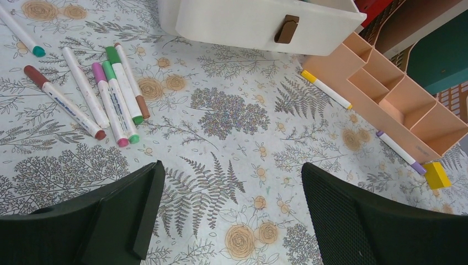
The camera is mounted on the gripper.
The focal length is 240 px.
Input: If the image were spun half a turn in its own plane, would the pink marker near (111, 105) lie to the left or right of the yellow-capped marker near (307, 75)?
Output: Right.
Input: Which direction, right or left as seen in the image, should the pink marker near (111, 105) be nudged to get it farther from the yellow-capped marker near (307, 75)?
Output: Left.
